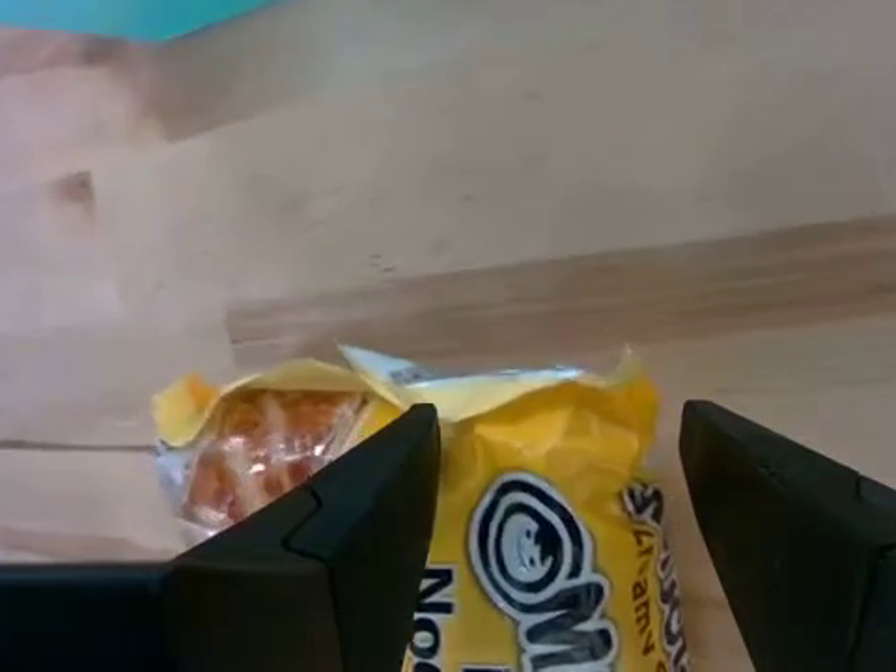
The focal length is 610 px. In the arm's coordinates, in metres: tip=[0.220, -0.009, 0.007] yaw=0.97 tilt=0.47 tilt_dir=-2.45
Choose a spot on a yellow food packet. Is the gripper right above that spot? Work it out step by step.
Yellow food packet: at (549, 594)
Spot straight below the gripper: (574, 437)
Offset right in the picture: about 0.004 m
Offset up in the picture: about -0.018 m
Picture right, in the arm's axes = (cos(yaw), sin(yaw)) = (cos(0.97), sin(0.97)) = (0.565, 0.825)
Picture up, in the arm's axes = (-sin(yaw), cos(yaw)) = (-0.825, 0.565)
Move = offset right * picture right + offset up * picture up = 0.004 * (0.565, 0.825) + (-0.018) * (-0.825, 0.565) = (0.017, -0.007) m
Target = tip + move = (0.220, -0.009) + (0.017, -0.007) = (0.237, -0.016) m
Length of the move = sqrt(0.017^2 + (-0.007)^2) = 0.018 m
Lined up (within 0.02 m)? 0.018 < 0.02, so yes
